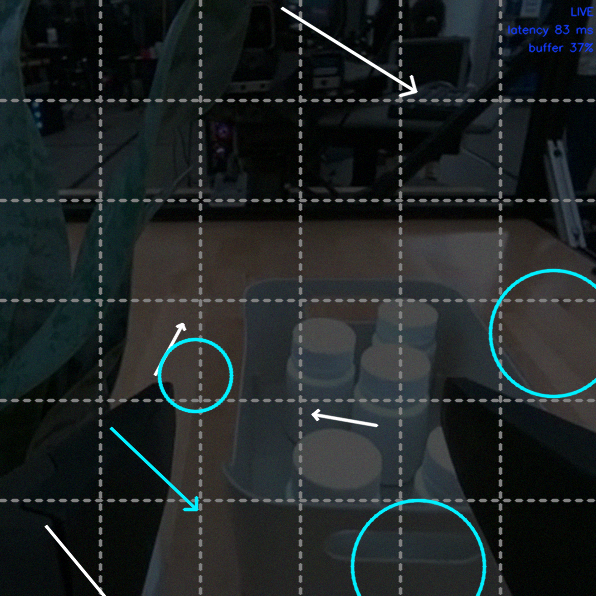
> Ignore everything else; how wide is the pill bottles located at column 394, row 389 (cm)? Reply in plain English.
Maybe 3.9 centimetres.
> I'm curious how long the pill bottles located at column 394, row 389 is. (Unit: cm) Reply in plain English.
I'd guess 7.5 centimetres.
